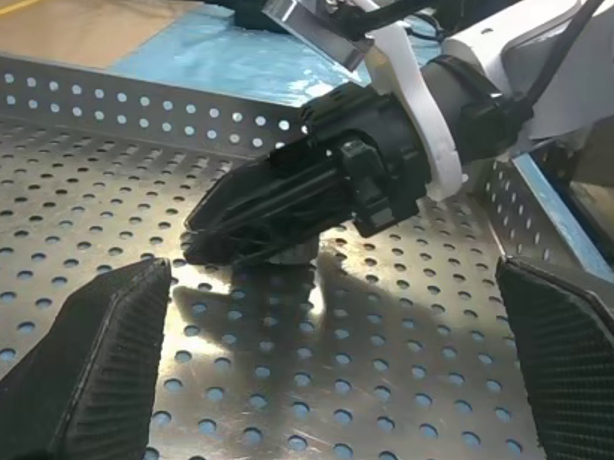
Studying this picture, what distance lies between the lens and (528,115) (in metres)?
0.256

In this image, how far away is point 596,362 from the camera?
0.077 meters

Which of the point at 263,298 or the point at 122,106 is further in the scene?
the point at 122,106

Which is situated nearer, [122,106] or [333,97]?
[333,97]

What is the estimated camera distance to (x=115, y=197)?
0.980 feet

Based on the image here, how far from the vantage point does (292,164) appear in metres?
0.249

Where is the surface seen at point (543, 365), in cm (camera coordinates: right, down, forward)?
(3.5, 2.0, 9.1)

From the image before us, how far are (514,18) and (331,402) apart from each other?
0.627 feet

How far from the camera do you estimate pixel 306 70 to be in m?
0.553

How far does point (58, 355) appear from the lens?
0.069 meters

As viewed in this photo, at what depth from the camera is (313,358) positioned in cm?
21.7

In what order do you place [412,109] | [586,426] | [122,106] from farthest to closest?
1. [122,106]
2. [412,109]
3. [586,426]

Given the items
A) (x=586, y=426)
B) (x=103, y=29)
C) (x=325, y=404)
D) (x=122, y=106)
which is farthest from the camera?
(x=103, y=29)

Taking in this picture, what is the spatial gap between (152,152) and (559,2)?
0.231 meters

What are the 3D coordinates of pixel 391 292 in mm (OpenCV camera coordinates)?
(37, 28, 262)

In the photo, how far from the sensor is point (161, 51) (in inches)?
21.08

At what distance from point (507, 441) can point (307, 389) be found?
6.9cm

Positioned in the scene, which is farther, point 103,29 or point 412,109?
point 103,29

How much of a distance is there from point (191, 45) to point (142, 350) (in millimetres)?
533

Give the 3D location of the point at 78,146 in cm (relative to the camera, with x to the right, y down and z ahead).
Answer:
(-13.8, -5.0, 34.6)

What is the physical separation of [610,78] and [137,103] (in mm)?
256

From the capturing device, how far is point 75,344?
7.1cm
